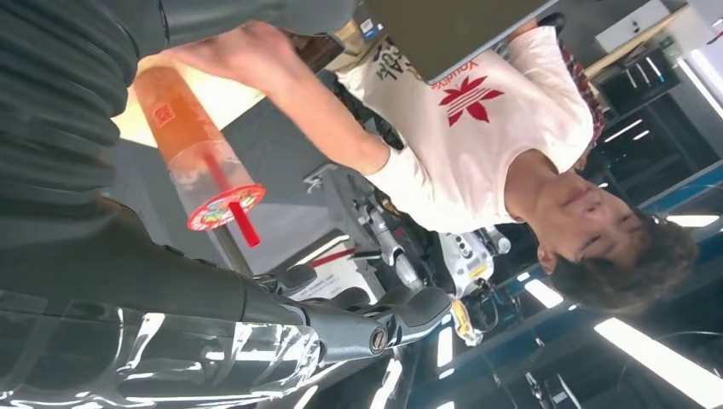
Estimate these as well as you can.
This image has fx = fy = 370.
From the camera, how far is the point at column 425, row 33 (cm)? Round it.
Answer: 25 centimeters
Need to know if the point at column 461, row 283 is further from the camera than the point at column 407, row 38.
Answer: Yes
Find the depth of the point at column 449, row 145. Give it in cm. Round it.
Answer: 78 centimeters
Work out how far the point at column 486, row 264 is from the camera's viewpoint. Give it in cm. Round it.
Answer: 193 centimeters
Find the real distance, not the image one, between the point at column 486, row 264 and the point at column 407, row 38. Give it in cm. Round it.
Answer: 183 centimeters
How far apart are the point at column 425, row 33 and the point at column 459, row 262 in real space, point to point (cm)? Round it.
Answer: 176 centimeters
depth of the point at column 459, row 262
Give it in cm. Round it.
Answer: 190 centimeters
